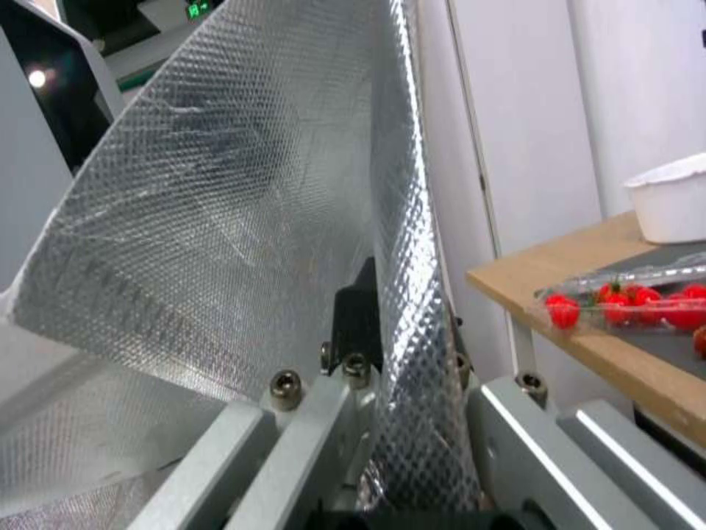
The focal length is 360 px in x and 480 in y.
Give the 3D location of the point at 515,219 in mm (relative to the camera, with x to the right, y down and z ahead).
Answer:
(573, -130, 1284)

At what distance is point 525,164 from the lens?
1262 mm

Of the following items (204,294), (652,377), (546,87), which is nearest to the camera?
(204,294)

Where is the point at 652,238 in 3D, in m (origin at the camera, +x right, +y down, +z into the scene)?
(0.533, -0.039, 0.636)

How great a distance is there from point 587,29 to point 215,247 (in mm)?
1473

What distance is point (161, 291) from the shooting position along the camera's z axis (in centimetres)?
14.5

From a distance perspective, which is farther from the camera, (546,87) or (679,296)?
(546,87)

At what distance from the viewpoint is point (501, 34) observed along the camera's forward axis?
1207mm

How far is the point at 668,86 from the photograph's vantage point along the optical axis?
0.961 m

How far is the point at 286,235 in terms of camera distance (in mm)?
170

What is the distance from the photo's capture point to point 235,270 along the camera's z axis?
162 mm

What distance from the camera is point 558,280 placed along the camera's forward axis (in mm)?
653

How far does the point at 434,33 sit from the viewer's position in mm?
1244

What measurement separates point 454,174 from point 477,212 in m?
0.139

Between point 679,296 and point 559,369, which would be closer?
point 679,296

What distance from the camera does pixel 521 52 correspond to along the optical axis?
1.216 metres

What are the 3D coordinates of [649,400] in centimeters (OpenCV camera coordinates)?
(26.4, 9.0, 31.9)

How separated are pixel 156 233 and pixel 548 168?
54.50 inches

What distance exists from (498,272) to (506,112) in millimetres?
620

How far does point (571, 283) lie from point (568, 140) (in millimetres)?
868

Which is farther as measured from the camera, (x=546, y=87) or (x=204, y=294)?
(x=546, y=87)

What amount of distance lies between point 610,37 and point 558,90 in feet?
0.578

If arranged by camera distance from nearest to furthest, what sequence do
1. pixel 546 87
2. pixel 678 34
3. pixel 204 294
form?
pixel 204 294
pixel 678 34
pixel 546 87
